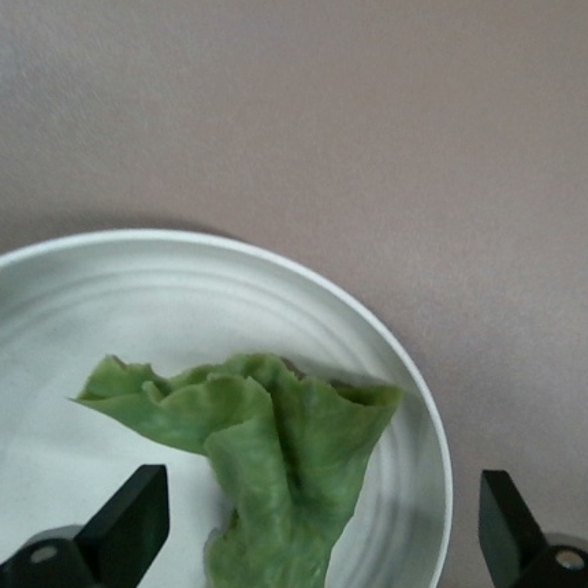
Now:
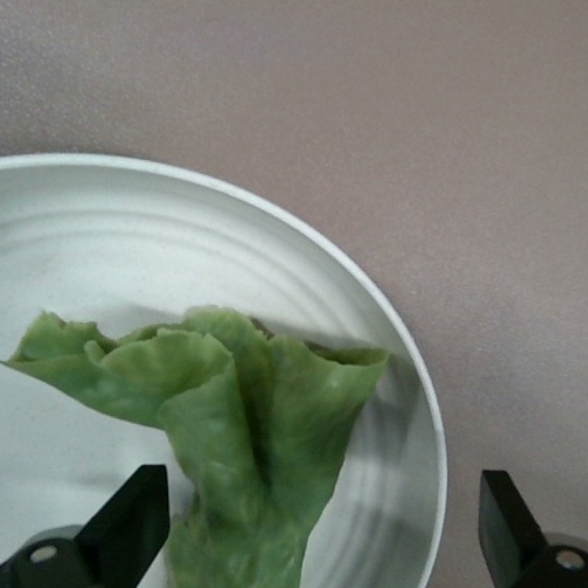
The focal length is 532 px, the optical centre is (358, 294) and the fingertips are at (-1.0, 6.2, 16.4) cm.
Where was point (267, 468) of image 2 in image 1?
[297, 491]
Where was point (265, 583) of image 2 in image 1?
out of view
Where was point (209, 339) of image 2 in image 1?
[250, 382]
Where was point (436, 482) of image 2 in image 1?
[444, 486]
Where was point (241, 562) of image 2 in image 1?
[275, 572]
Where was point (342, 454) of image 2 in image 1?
[362, 479]
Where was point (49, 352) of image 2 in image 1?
[112, 390]
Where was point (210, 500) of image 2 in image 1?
[249, 518]
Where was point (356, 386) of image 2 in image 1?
[375, 423]
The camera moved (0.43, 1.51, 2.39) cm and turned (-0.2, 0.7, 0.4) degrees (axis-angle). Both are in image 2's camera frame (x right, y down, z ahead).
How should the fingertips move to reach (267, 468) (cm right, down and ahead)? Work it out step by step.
In image 1: (297, 491)
Lens distortion: small
Without the rotation = (297, 491) rotated by (0.2, -0.7, -0.4) degrees = (292, 490)
Shift in x = 292 − 267 = 25 px
Pixels from centre = 292 − 358 = -66 px
Depth = (focal length × move right − pixels from centre × move ahead) / shift = (532 × 0.43 − (-66) × 2.39) / 25 = (228.76 − (-157.74)) / 25 = 386.5 / 25 = 15.5 cm
Right of the camera = (x − centre x) × depth / focal length = (267 − 358) × 15.5 / 532 = -2.7 cm
Down from the camera = (y − centre y) × depth / focal length = (468 − 294) × 15.5 / 532 = 5.1 cm
From the fingertips = (right, down, depth) − fingertips = (-2.7, 5.1, 15.5) − (-1.0, 6.2, 16.4) = (-1.7, -1.1, -0.9) cm
Would closing now pinch that exact spot? maybe
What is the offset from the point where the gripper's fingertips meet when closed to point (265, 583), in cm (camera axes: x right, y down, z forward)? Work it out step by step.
In image 1: out of view, so can't triangulate
Estimated depth ≈ 14.9 cm
Right of the camera = (x − centre x) × depth / focal length = (265 − 358) × 14.9 / 532 = -2.6 cm
Down from the camera = (y − centre y) × depth / focal length = (583 − 294) × 14.9 / 532 = 8.1 cm
From the fingertips = (right, down, depth) − fingertips = (-2.6, 8.1, 14.9) − (-1.0, 6.2, 16.4) = (-1.6, 1.9, -1.5) cm
Would closing now pinch that exact spot? maybe
